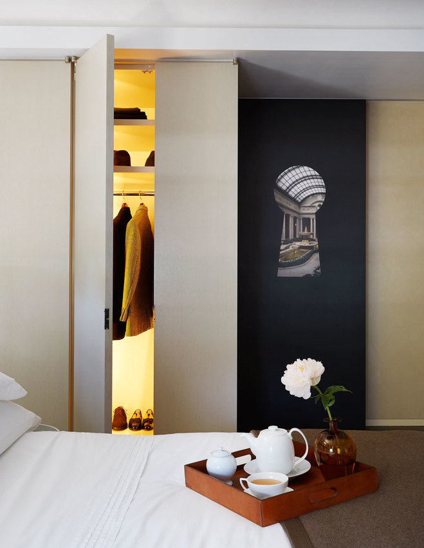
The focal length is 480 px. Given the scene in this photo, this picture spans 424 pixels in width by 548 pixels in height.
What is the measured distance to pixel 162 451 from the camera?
58.6 inches

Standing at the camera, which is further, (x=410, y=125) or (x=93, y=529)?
(x=410, y=125)

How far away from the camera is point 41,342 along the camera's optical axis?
278 cm

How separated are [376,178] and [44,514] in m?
3.31

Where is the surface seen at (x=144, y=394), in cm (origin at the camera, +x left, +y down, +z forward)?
(49, 88, 349)

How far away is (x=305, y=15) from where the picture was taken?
276cm

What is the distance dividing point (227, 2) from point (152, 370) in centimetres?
242

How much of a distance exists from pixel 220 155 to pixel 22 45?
127 cm

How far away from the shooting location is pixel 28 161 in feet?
9.14

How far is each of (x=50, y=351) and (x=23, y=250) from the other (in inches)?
24.1

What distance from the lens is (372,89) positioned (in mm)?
3398

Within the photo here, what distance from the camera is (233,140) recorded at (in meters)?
2.85

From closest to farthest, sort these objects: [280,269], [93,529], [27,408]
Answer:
[93,529] < [27,408] < [280,269]

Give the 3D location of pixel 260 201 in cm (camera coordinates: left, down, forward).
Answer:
(-37, -54, 357)

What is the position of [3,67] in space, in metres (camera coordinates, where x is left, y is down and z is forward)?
(1.22, -1.21, 2.80)

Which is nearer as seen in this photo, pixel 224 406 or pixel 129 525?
pixel 129 525

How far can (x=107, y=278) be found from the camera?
2.24m

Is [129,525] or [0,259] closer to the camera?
[129,525]

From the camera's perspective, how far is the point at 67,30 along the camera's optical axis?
8.81 ft

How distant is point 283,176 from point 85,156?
162 centimetres

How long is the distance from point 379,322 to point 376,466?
243 cm

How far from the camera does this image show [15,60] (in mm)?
2803

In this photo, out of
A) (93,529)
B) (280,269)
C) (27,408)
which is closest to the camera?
(93,529)
